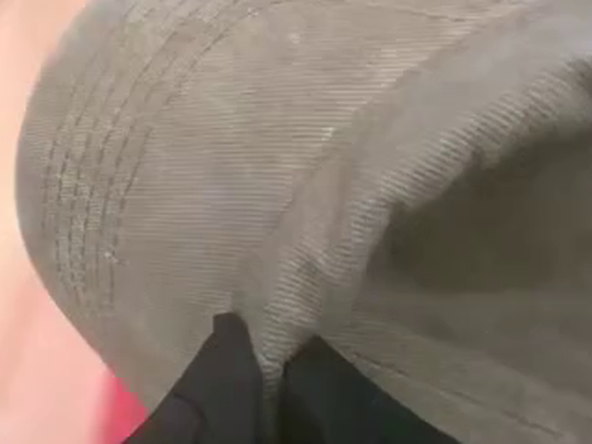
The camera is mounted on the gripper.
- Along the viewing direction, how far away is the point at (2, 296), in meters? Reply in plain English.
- The point at (2, 296) has a depth from the camera of 0.27 meters.
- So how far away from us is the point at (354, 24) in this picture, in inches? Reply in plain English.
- The z-distance from the camera to the point at (354, 24) is 4 inches.
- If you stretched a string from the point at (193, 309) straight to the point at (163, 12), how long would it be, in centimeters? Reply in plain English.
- Measured point to point, the point at (193, 309) and the point at (163, 12) are 6 centimeters apart.
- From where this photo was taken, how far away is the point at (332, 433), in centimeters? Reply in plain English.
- From the viewpoint of this photo, the point at (332, 433) is 7 centimeters away.
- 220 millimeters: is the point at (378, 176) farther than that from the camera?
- no
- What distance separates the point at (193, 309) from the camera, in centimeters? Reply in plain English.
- In this image, the depth of the point at (193, 309) is roughly 11 centimeters.
